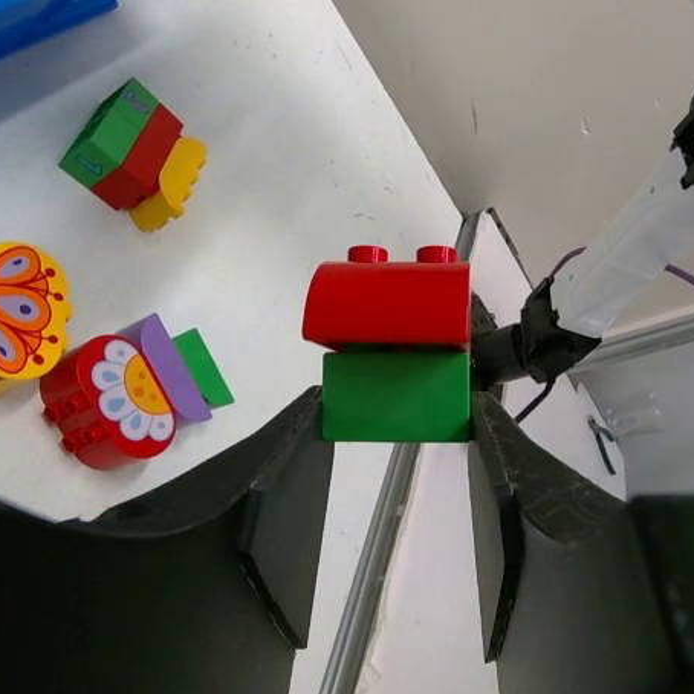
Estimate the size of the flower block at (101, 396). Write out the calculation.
Real span ≈ 5.8 cm
Edge pixels: (73, 350), (139, 458)
Span in pixels = √((139 - 73)² + (458 - 350)²) = 127 px
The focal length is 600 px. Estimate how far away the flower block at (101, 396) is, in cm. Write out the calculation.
Depth = focal length × real span / span in pixels = 600 × 5.8 / 127 = 27.4 cm
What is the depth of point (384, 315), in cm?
11.4
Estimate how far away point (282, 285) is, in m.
0.459
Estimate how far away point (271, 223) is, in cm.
47.1
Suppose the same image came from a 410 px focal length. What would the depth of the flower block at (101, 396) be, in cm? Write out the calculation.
Depth = focal length × real span / span in pixels = 410 × 5.8 / 127 = 18.7 cm
